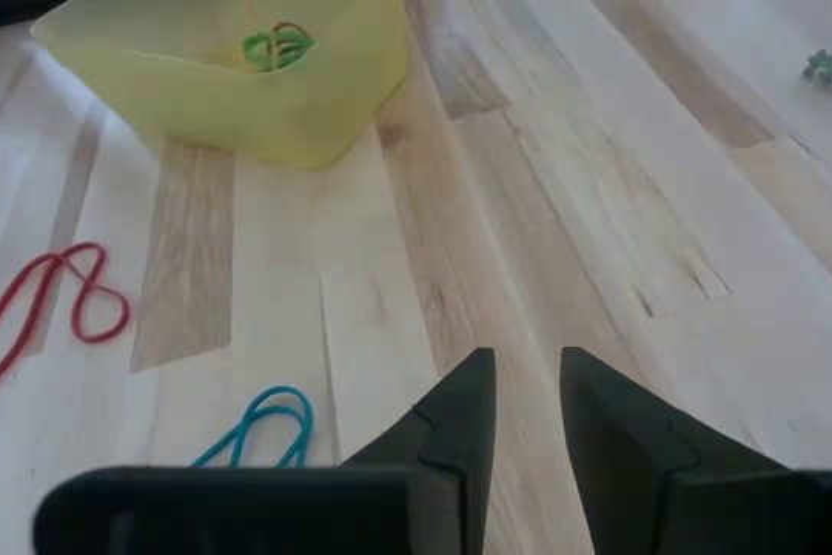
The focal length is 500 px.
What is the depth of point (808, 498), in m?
0.037
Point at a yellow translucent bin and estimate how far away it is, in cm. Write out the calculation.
Pixel: (327, 100)
Edge pixels: (87, 84), (396, 84)
Apparent size = 396 - 87 = 309 px
True size ~ 18.1 cm
Depth = focal length * true size / apparent size = 500 * 18.1 / 309 = 29.3 cm
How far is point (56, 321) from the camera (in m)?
0.243
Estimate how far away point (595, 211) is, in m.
0.251
